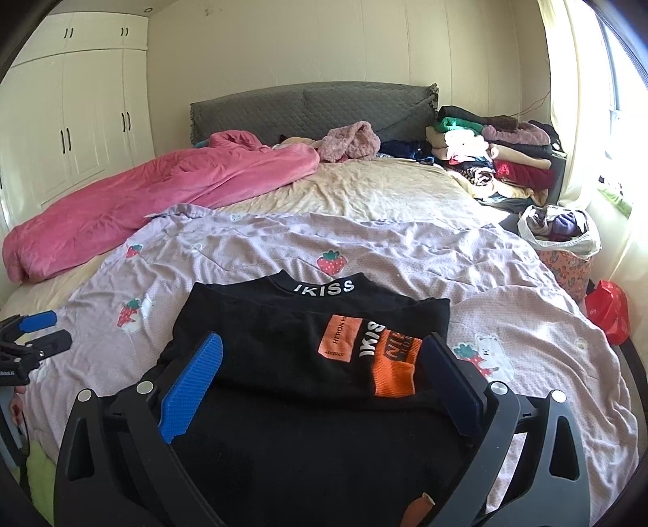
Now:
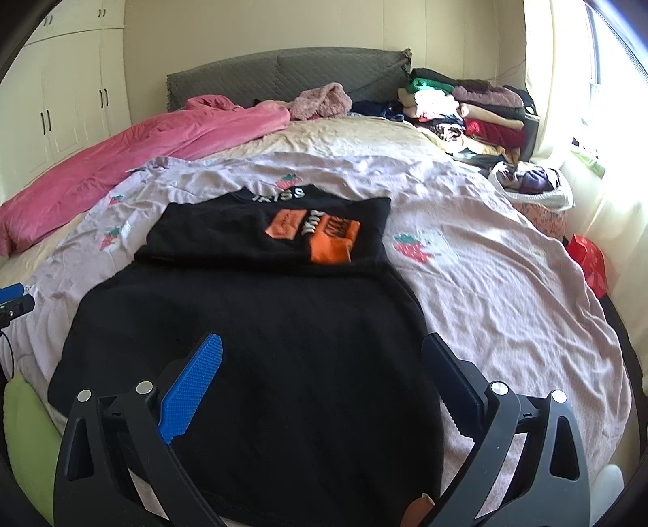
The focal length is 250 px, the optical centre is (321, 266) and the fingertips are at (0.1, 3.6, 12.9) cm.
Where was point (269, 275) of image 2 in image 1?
[325, 410]
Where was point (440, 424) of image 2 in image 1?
out of view
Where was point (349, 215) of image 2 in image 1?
[409, 326]
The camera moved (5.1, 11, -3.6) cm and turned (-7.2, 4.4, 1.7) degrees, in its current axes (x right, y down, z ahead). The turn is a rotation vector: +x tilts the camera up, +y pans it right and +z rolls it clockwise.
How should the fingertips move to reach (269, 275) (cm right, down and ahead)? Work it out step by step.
Same point in image 1: (325, 410)
Lens distortion: too large to triangulate
Estimated depth ≈ 28.3 cm
Right of the camera ≈ -6.1 cm
Down from the camera ≈ 1.0 cm
Offset = (right, down, depth) - fingertips = (-6.1, 1.0, 28.3) - (0.1, 3.6, 12.9) = (-6.2, -2.6, 15.4) cm
Would the fingertips close on that exact spot? no
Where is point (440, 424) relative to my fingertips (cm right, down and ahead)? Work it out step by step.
Same point in image 1: out of view, so can't triangulate
Estimated depth ≈ 14.1 cm
Right of the camera ≈ 8.7 cm
Down from the camera ≈ 11.6 cm
Offset = (right, down, depth) - fingertips = (8.7, 11.6, 14.1) - (0.1, 3.6, 12.9) = (8.6, 8.0, 1.2) cm
Would the fingertips close on that exact spot? no
